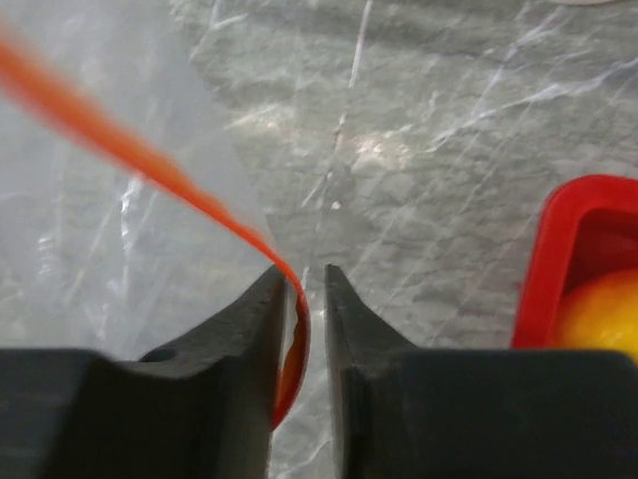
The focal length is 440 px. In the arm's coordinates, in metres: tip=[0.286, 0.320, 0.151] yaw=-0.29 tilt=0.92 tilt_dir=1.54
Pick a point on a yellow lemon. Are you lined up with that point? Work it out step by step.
Yellow lemon: pixel (619, 313)
Where the gripper would land if it went straight down: (382, 250)
Gap right in the image ≈ 0.116 m
Gap up in the image ≈ -0.021 m
Image right, in the arm's axes = (cos(yaw), sin(yaw)) = (cos(-0.29), sin(-0.29)) = (0.958, -0.286)
Image up, in the arm's axes = (-sin(yaw), cos(yaw)) = (0.286, 0.958)
Move = gap right × image right + gap up × image up = 0.116 × (0.958, -0.286) + (-0.021) × (0.286, 0.958) = (0.105, -0.053) m
New position = tip + move = (0.286, 0.320) + (0.105, -0.053) = (0.391, 0.267) m
Distance to move = √(0.105² + (-0.053)²) = 0.118 m
Lined up (within 0.02 m)? 0.118 ≥ 0.02, so no
